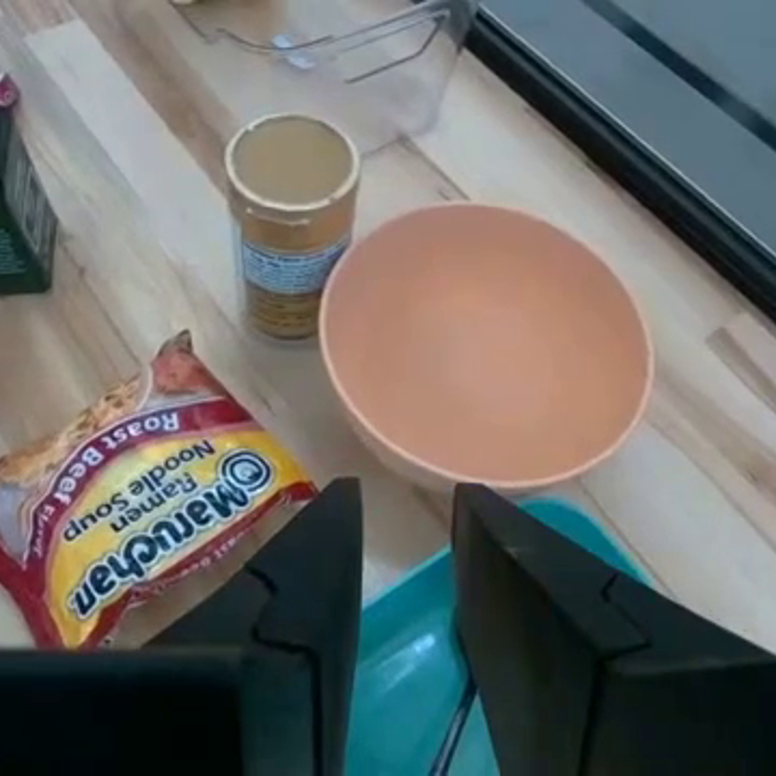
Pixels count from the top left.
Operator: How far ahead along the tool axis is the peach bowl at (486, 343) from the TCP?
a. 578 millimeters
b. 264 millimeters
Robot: b.
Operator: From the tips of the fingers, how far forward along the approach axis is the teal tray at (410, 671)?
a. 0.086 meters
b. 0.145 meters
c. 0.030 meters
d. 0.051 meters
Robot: b.
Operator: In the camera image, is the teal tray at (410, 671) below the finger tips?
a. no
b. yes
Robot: b.
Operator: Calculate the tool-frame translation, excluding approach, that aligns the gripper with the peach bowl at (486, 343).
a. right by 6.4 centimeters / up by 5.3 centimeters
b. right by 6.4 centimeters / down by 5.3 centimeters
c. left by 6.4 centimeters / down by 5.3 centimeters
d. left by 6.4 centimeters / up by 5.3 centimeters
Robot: b.
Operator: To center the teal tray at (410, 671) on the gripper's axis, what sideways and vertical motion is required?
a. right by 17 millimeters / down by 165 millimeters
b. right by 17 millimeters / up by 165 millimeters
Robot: a.
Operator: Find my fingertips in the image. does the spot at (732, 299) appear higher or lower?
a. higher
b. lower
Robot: a.
